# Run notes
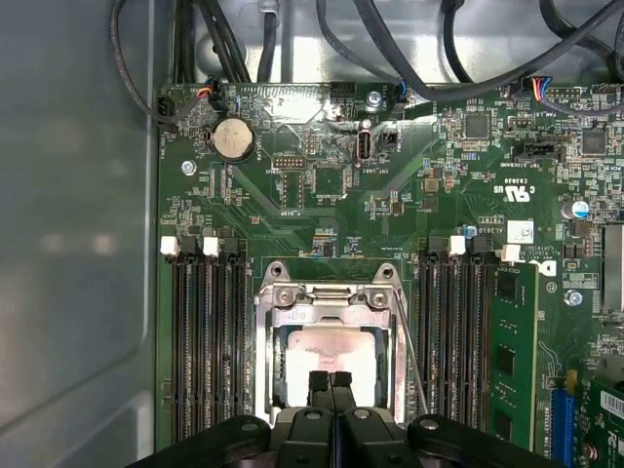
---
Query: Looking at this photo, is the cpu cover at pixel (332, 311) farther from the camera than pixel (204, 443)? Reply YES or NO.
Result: YES
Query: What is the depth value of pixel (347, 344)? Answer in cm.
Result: Approx. 18.8 cm
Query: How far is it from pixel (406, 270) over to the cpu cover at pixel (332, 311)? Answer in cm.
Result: Approx. 4.2 cm
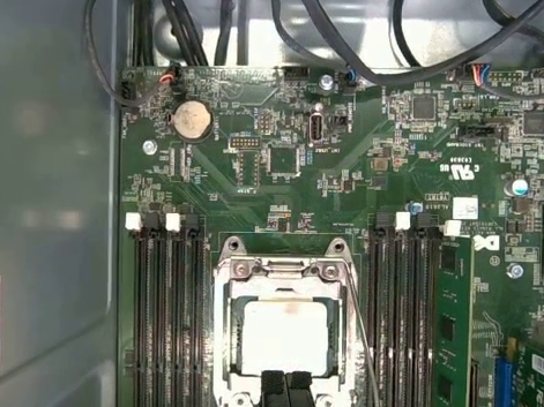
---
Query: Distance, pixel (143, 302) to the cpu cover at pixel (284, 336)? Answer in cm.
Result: Approx. 7.7 cm
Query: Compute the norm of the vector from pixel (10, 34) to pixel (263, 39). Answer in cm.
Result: Approx. 14.6 cm
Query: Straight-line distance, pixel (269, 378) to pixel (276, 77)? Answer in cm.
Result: Approx. 15.9 cm
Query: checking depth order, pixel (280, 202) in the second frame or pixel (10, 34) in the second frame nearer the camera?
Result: Pixel (10, 34) in the second frame
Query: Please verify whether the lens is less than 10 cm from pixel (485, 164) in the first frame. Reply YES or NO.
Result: NO
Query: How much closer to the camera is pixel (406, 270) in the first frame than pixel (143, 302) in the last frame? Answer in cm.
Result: 4.7 cm
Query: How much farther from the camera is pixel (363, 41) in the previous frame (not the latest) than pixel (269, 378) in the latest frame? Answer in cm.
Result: 6.1 cm
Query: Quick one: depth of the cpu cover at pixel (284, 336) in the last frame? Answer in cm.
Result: Approx. 23.5 cm
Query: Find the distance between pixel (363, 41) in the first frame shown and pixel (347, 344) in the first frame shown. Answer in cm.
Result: Approx. 16.1 cm
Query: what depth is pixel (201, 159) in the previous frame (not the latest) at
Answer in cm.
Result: Approx. 19.9 cm
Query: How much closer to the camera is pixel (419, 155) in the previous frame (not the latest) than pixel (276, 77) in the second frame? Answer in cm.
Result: 5.2 cm
